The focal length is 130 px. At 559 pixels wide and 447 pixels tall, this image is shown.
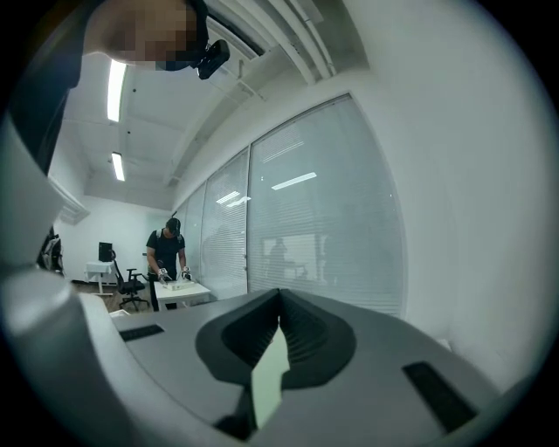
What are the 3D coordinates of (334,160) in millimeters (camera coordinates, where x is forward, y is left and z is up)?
(745, -331, 399)

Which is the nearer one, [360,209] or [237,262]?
[360,209]

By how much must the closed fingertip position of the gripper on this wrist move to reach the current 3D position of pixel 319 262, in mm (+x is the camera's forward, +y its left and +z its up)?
(624, -222, -172)

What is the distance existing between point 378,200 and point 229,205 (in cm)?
135.1

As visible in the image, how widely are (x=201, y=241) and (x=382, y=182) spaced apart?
215.7 cm

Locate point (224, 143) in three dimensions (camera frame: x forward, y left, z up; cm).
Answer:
(177.8, 91.3, 126.0)

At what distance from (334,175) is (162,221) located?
4842mm

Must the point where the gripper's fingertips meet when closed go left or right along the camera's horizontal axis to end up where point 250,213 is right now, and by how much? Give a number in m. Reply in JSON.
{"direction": "left", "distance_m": 0.279}

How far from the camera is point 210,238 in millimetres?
1583

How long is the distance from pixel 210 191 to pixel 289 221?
4.997 ft

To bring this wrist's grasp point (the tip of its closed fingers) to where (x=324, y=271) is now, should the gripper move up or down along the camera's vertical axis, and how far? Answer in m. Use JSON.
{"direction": "down", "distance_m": 0.217}

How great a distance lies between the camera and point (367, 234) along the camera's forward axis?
0.60m

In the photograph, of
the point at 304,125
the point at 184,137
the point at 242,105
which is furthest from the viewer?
the point at 184,137

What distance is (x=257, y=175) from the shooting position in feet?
3.85

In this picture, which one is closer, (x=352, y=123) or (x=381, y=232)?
(x=381, y=232)

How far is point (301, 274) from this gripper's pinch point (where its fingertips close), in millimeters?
741

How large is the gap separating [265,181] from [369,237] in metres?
0.89

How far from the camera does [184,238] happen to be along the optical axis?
92.80 inches

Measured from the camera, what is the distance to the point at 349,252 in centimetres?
63.7

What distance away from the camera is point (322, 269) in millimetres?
713

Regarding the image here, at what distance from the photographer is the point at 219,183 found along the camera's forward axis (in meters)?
1.63

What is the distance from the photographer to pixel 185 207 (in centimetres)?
259.6

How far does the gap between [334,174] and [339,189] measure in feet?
0.36

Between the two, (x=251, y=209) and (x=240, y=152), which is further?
(x=240, y=152)

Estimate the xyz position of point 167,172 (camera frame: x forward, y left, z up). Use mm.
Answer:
(3032, 3432, 1534)

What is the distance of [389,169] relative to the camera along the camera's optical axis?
0.54m

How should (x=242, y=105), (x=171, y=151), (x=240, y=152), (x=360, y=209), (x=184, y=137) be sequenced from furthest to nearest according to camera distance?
(x=171, y=151) → (x=184, y=137) → (x=242, y=105) → (x=240, y=152) → (x=360, y=209)
